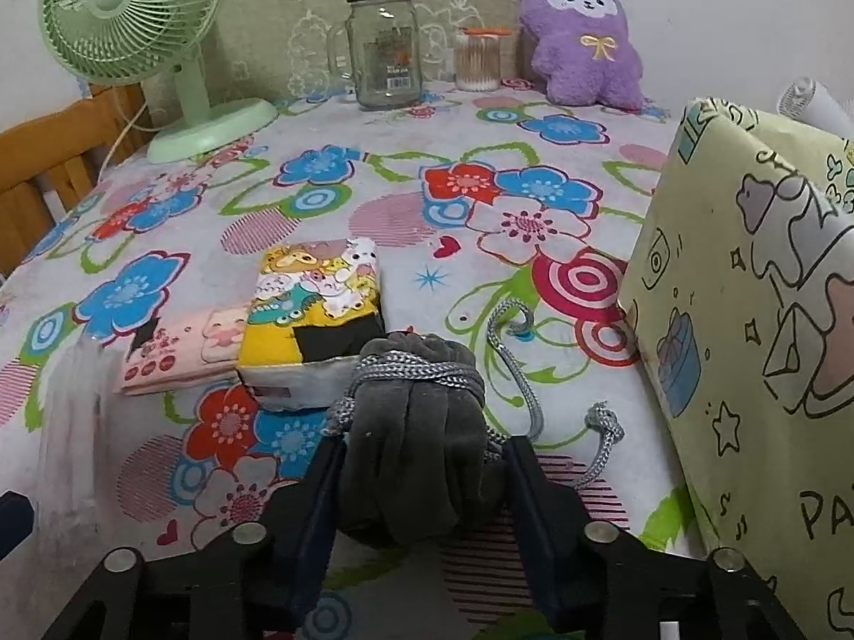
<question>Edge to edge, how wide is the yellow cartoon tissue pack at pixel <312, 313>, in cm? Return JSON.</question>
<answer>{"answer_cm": 4.9}</answer>
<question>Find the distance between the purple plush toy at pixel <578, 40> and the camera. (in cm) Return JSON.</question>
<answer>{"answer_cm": 38.1}</answer>
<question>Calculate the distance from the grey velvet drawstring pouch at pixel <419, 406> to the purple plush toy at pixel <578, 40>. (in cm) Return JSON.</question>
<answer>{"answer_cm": 47.0}</answer>
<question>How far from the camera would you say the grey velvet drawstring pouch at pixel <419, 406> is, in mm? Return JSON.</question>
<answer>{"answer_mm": 109}</answer>
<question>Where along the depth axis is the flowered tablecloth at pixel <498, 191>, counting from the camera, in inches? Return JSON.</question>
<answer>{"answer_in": 10.5}</answer>
